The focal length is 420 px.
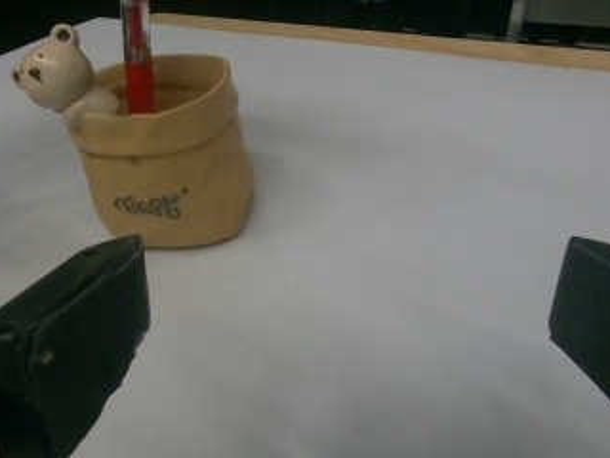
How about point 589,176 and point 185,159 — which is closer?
point 185,159

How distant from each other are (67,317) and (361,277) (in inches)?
5.61

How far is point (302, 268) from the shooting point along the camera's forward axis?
0.199 meters

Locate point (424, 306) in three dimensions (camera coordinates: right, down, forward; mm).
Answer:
(50, 33, 175)

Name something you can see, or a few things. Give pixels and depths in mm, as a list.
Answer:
- bear (56, 67): 158 mm

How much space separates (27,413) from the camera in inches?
2.28

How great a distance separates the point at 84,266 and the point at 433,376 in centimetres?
12.7

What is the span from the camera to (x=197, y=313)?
18.6 cm

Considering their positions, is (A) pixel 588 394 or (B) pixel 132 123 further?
(B) pixel 132 123

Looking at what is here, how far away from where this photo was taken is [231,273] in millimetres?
201

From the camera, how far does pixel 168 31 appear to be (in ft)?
1.660

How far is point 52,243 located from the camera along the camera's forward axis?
0.232 metres

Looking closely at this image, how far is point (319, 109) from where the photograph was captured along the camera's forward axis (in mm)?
314

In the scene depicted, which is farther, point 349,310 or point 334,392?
point 349,310

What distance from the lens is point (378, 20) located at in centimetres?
177.6

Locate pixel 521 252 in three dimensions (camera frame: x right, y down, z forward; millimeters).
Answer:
(100, 11, 191)

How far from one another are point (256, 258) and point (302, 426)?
8.6 centimetres
